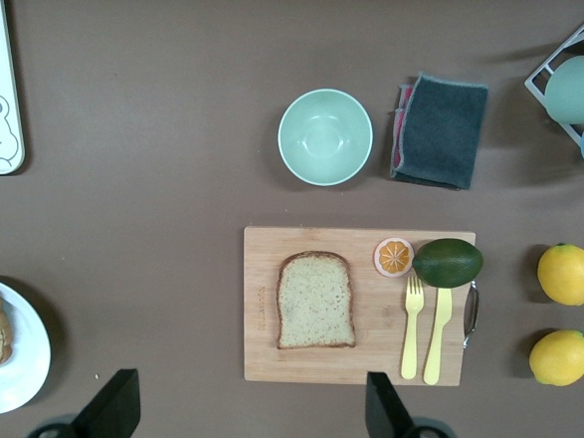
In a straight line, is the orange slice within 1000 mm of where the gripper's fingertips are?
yep

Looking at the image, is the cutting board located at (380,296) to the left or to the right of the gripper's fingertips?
right

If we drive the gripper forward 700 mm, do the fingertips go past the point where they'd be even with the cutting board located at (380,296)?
yep

